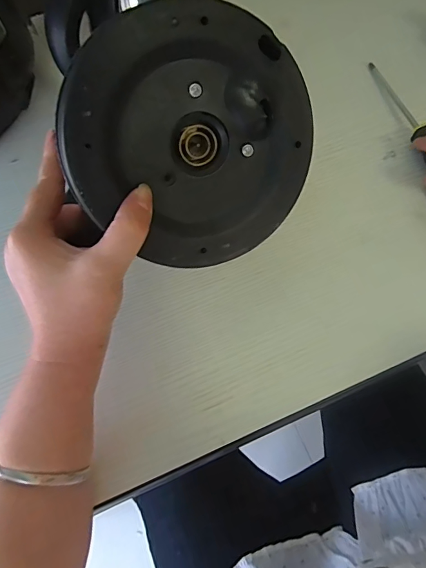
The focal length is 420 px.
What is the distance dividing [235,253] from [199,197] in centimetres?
4.5

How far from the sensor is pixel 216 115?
247mm

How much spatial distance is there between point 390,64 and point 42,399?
1.553ft

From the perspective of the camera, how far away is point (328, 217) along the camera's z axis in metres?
0.378

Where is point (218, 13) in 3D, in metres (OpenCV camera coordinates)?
(0.003, -0.146, 0.221)

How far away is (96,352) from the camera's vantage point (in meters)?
0.262

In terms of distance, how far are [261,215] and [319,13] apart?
0.375 metres

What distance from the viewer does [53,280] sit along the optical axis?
243 millimetres

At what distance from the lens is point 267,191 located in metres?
0.271

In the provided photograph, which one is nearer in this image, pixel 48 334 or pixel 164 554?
pixel 48 334

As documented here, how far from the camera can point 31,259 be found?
0.796ft

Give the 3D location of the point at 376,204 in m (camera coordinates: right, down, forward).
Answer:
(0.151, -0.074, 0.378)

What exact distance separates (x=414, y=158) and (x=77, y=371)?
34.7 cm

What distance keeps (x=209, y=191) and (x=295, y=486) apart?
467 mm

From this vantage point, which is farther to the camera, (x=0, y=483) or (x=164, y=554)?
(x=164, y=554)

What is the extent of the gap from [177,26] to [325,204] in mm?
216

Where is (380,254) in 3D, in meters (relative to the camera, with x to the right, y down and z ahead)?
(0.147, -0.027, 0.361)

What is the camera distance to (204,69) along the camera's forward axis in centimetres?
23.3

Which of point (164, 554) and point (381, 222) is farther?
point (164, 554)

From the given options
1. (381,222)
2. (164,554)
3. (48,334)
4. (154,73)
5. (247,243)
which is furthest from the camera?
(164,554)

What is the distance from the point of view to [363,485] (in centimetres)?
48.6

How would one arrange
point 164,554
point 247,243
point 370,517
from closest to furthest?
point 247,243, point 370,517, point 164,554

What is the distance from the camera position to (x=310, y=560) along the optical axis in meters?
0.462
